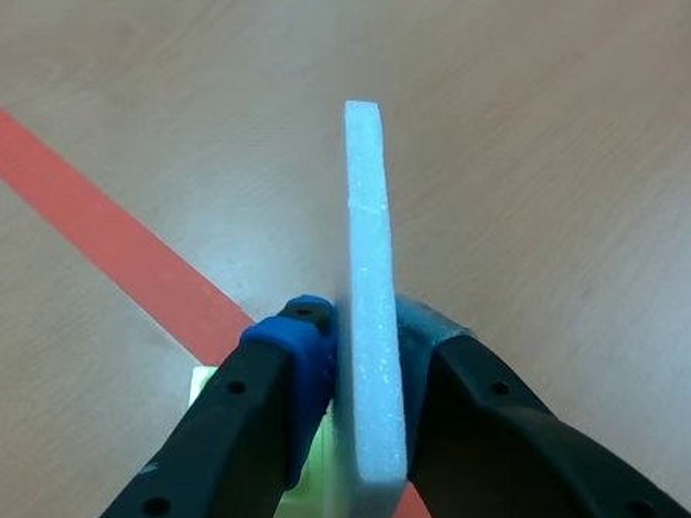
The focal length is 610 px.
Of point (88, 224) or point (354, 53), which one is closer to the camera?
point (88, 224)

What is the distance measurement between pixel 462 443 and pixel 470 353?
0.048 ft

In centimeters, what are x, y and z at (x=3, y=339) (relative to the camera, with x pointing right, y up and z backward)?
(-9.2, -2.1, -15.6)

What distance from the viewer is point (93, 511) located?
0.437 ft

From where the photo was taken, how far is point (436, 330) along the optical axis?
0.102 m

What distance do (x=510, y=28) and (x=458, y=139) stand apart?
0.064m

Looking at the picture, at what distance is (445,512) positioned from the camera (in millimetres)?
94

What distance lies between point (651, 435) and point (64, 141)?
7.61 inches

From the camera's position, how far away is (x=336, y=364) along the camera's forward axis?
0.353ft

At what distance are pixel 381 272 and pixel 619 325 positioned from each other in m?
0.107

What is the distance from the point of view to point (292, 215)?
185 mm

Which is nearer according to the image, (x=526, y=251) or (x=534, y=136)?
(x=526, y=251)

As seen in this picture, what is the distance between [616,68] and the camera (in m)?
0.232

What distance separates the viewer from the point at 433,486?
0.321ft

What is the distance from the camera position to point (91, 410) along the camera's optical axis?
147 millimetres

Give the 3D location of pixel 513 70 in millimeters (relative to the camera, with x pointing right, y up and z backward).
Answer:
(60, 68, -228)

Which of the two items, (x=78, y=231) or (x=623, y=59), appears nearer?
(x=78, y=231)
